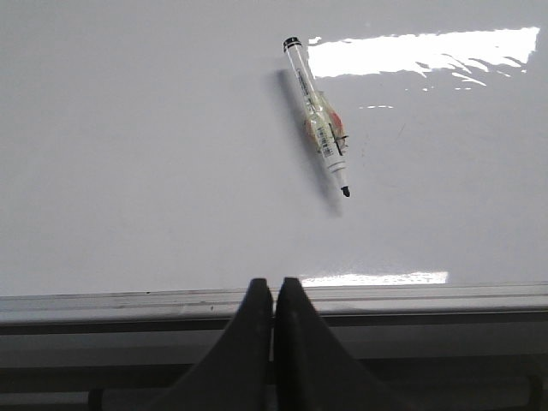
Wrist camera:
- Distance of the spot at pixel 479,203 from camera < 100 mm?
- No
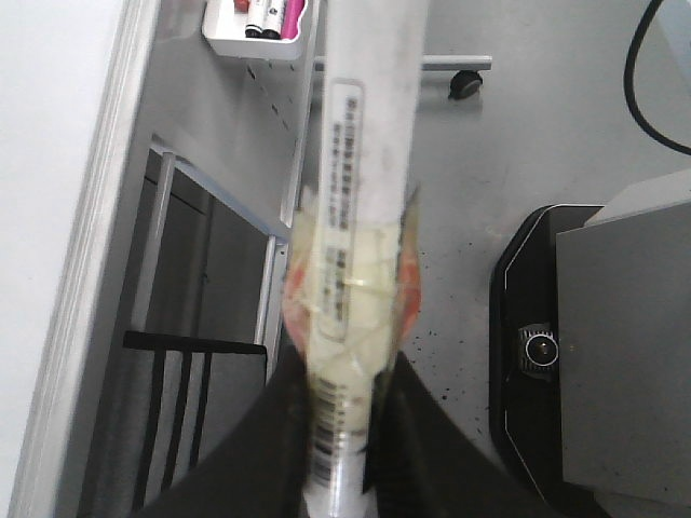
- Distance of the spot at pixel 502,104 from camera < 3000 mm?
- Yes
